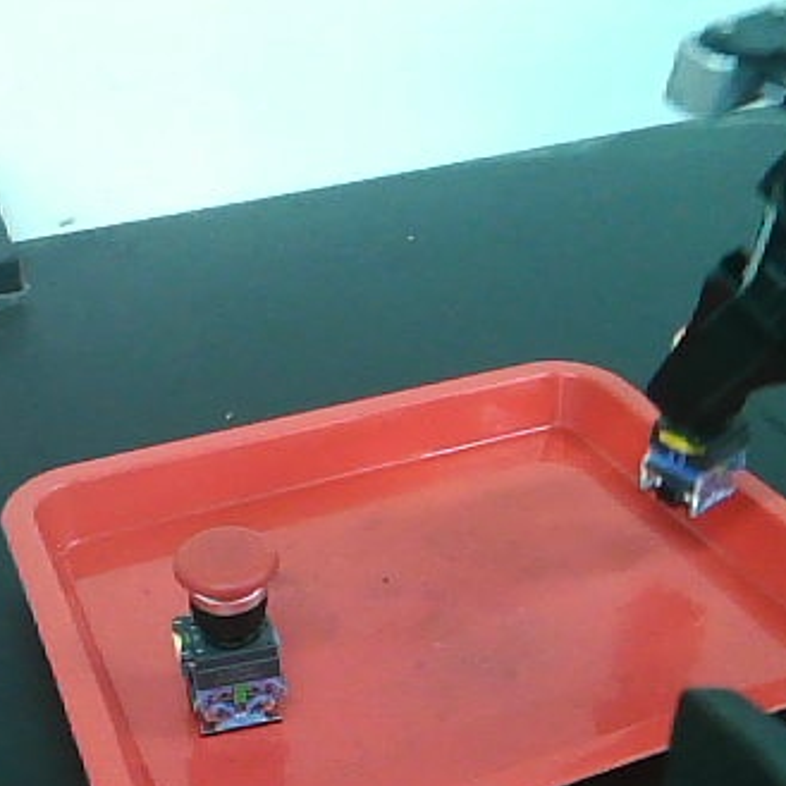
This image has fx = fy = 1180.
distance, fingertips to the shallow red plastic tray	40.4 centimetres
